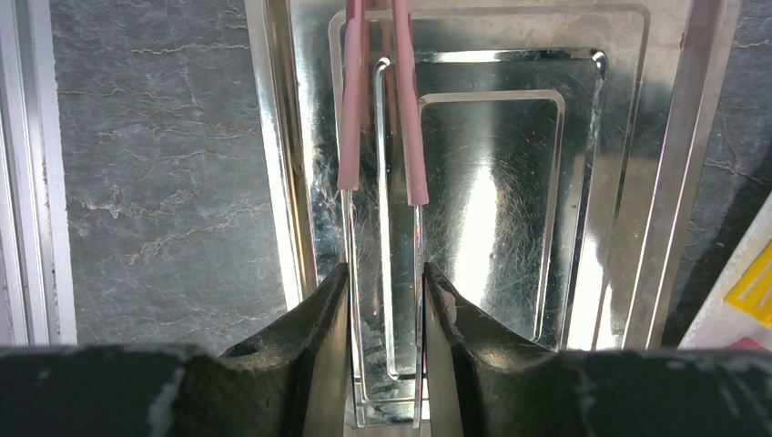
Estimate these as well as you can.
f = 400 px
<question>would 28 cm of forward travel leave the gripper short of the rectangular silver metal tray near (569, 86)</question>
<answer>no</answer>
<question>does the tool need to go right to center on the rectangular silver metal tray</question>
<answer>yes</answer>
